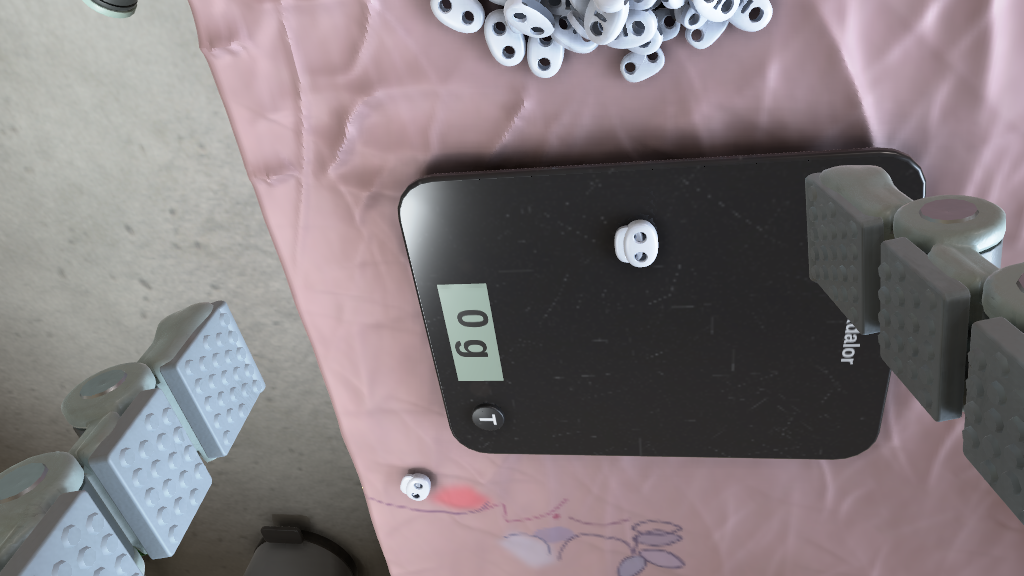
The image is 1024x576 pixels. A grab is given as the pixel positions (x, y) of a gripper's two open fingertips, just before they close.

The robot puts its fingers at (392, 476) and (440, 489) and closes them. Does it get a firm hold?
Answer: Yes

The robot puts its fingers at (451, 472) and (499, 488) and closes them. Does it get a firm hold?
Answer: No

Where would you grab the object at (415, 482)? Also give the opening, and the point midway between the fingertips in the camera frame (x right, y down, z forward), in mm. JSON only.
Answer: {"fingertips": [[386, 473], [447, 492]], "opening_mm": 40, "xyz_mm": [-59, 122, 458]}

